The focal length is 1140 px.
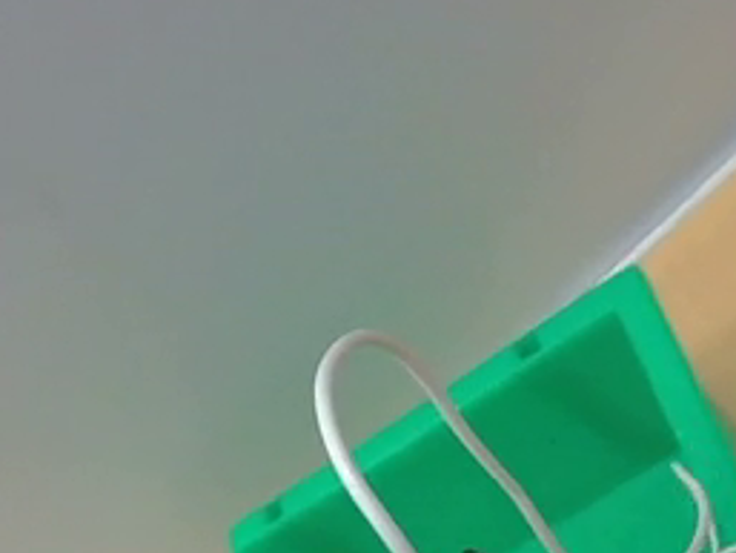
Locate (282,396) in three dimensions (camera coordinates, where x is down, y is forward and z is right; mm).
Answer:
(38, 361, -27)

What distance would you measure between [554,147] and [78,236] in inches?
5.52

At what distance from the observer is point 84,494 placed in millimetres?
352

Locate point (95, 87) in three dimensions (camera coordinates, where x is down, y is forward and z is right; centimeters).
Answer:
(-4.3, 28.2, -6.3)

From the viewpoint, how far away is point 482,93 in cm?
32.6

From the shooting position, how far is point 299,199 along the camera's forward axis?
32.2 cm

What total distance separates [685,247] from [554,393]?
101mm

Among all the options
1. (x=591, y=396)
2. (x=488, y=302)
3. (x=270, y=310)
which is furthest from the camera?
(x=488, y=302)

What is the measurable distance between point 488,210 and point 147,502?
14.2cm

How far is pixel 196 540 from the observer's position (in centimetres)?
38.2

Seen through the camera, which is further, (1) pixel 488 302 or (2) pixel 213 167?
(1) pixel 488 302

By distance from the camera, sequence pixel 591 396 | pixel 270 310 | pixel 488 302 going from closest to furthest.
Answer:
pixel 591 396 → pixel 270 310 → pixel 488 302

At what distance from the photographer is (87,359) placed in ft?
1.06

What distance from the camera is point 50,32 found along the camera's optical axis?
27.0 cm

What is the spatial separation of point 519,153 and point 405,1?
6.5 centimetres

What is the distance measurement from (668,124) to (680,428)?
14.1 centimetres

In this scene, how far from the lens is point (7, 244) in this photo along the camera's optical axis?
29.5 centimetres

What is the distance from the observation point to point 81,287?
12.23 inches

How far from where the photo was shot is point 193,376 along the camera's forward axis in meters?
0.34

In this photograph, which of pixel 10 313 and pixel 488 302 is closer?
pixel 10 313

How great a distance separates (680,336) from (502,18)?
11.3 cm

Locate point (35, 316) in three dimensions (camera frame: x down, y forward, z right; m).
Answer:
(0.011, 0.310, -0.087)
